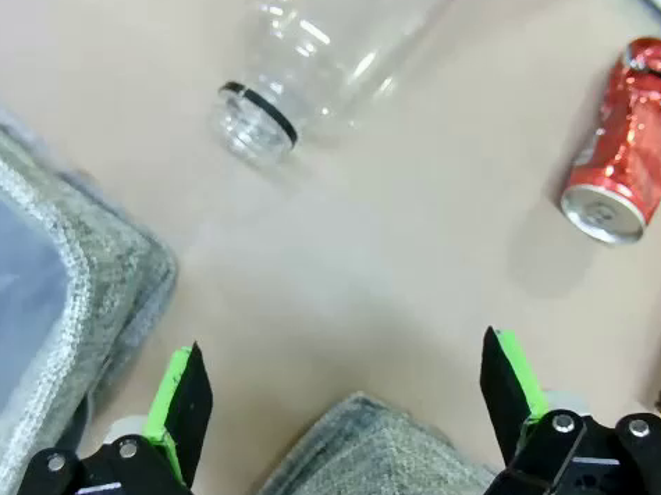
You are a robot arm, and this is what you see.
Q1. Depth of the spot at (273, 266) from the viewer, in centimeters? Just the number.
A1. 24.7

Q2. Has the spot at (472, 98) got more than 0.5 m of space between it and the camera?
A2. No

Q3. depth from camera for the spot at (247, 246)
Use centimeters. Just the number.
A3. 24.6

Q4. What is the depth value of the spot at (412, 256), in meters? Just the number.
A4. 0.257

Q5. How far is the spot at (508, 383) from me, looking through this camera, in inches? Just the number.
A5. 4.7

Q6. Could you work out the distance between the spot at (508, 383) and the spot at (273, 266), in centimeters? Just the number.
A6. 14.9

